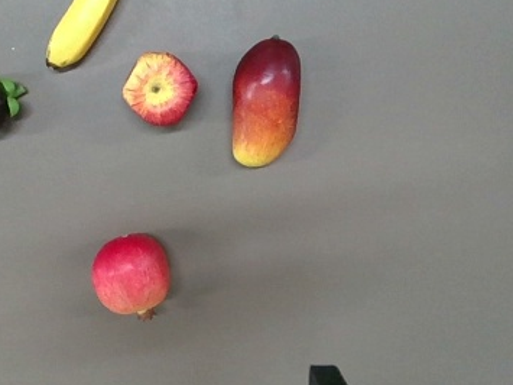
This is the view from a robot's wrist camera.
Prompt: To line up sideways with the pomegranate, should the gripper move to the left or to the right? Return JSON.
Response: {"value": "left"}

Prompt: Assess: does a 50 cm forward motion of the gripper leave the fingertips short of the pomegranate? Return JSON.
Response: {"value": false}

